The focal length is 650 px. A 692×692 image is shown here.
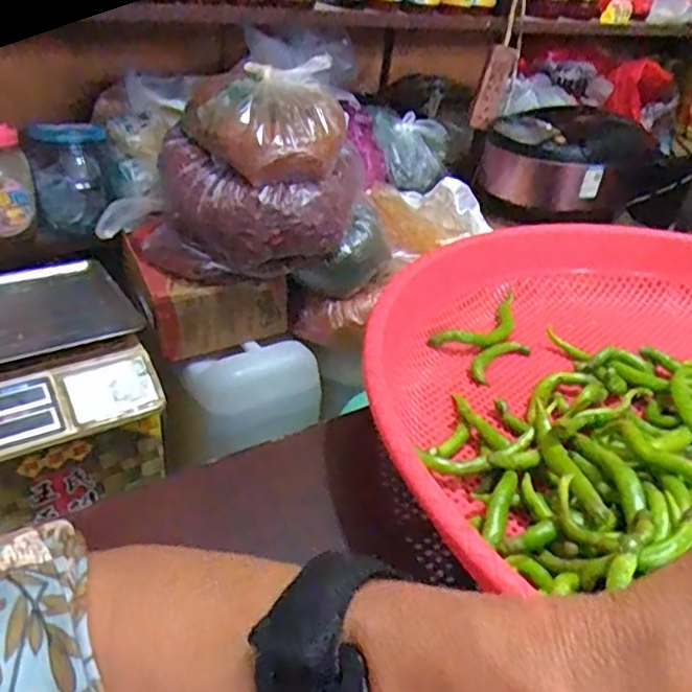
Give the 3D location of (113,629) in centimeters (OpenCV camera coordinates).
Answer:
(-7.8, 9.5, 21.7)

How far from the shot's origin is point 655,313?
61.0 centimetres

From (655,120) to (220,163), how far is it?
130.4 centimetres

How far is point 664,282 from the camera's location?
0.615 metres

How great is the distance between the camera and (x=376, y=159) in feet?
4.525

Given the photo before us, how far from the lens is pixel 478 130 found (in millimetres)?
1413

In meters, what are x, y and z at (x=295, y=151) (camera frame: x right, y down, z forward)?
(-0.074, -0.284, 0.947)

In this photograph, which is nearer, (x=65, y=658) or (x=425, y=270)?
(x=65, y=658)

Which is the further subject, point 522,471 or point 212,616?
point 522,471

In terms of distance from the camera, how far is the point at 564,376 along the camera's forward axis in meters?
0.477

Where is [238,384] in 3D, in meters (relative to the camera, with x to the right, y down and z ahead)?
(-0.169, 0.060, 1.023)

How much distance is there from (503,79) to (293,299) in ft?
2.293

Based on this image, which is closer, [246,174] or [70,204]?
[246,174]

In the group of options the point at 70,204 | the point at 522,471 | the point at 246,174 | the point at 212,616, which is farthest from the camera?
the point at 70,204

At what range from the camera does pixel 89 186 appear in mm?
1123

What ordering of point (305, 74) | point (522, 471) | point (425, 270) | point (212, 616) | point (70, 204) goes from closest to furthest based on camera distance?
1. point (212, 616)
2. point (522, 471)
3. point (425, 270)
4. point (305, 74)
5. point (70, 204)

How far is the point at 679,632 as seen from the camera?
0.136 m

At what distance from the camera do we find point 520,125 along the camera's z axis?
1.321m

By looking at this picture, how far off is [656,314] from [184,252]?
0.657 meters

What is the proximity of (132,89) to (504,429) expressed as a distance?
0.927 m

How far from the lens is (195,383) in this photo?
1.009 m

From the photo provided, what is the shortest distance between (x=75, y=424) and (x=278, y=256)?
36.7cm

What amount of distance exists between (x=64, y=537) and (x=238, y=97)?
83.5cm
